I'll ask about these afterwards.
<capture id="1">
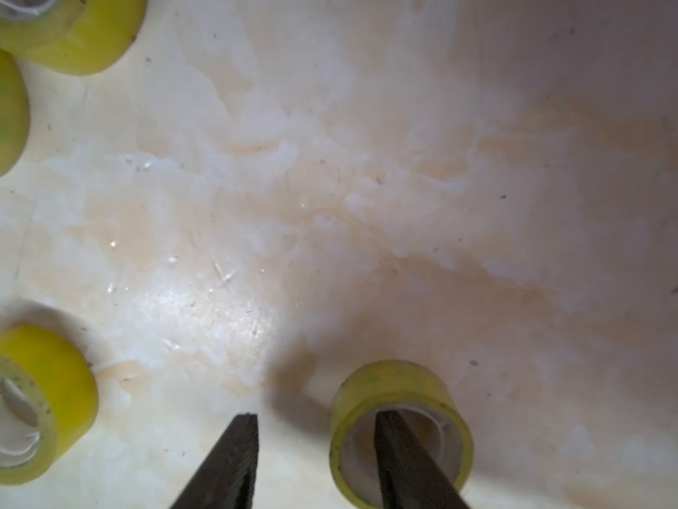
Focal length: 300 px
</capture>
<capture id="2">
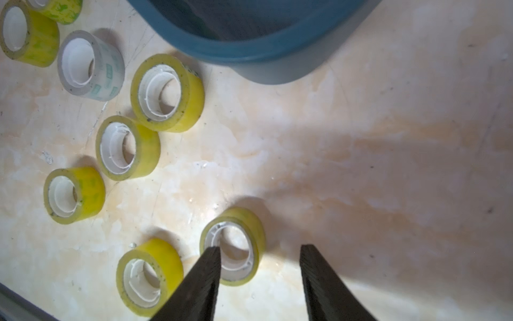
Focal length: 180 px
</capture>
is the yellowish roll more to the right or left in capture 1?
Left.
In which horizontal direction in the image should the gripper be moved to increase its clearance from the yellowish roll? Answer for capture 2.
Right.
